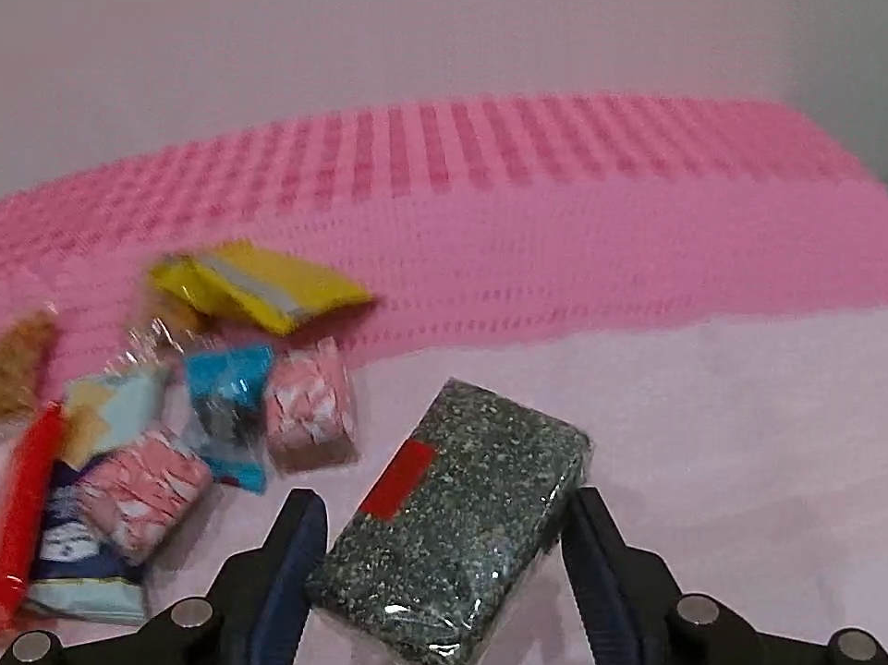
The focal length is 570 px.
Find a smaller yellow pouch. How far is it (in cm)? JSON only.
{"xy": [238, 281], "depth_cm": 25.1}
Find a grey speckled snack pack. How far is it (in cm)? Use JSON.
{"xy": [454, 522], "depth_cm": 10.6}
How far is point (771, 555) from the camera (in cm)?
17.5
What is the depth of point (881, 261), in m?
0.284
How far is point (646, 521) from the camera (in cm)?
19.2
